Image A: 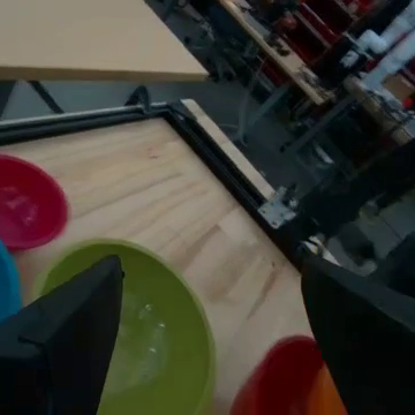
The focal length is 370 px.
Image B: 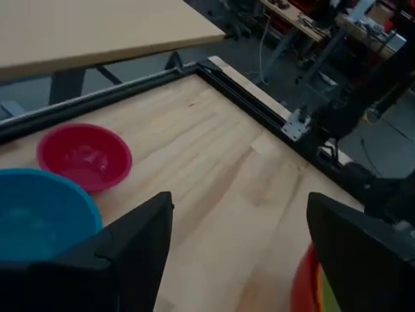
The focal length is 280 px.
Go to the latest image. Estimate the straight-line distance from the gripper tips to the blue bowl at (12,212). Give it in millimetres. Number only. 313
